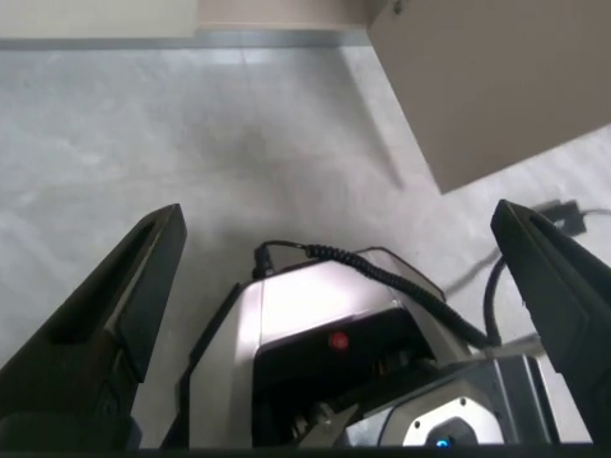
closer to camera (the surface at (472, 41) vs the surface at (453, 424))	The surface at (453, 424)
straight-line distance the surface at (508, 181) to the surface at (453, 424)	34 inches
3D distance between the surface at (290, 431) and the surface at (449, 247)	24 inches
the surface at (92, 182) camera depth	29 inches
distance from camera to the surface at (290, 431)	21 inches
